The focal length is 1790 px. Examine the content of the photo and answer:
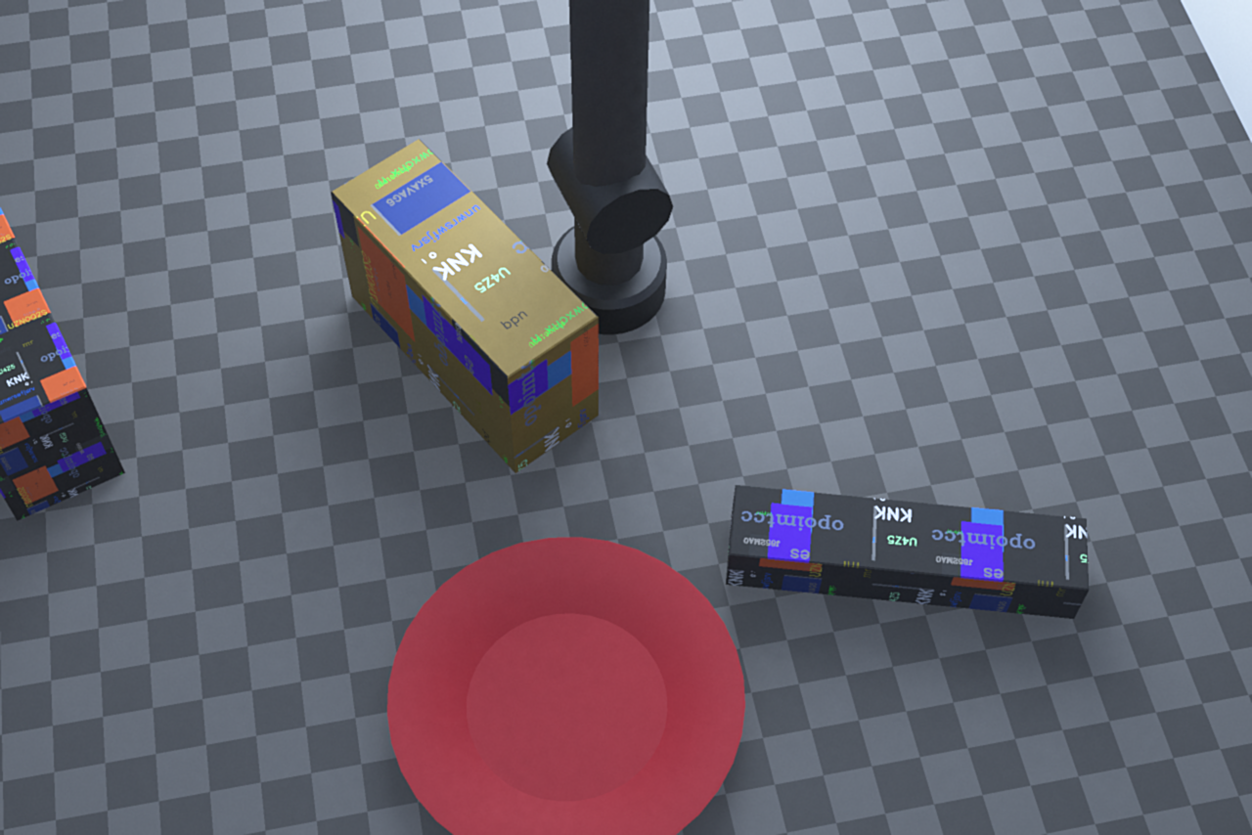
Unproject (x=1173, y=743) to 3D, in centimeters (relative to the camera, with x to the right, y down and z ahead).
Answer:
(29.6, 17.6, 96.5)

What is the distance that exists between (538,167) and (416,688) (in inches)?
14.88

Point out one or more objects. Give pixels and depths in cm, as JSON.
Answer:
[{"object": "box", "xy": [908, 551], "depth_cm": 98.2}]

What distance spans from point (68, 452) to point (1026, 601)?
54.1cm

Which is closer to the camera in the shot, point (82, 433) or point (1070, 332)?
point (82, 433)

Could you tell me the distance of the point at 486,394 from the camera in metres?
1.007

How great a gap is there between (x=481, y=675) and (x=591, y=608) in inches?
2.82

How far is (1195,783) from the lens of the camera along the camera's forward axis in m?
0.954

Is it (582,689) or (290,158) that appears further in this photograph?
(290,158)

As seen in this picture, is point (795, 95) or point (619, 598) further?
point (795, 95)

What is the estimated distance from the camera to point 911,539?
3.236 feet

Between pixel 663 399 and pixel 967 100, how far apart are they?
1.043ft

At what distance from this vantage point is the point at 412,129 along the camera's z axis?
3.895 feet

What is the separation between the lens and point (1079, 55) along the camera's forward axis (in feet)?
4.031

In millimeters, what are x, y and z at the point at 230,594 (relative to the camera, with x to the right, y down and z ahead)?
(-223, 100, 1006)

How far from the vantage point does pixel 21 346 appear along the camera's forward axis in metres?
0.980

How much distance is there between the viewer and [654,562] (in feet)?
3.282

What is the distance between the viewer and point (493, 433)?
1039 mm
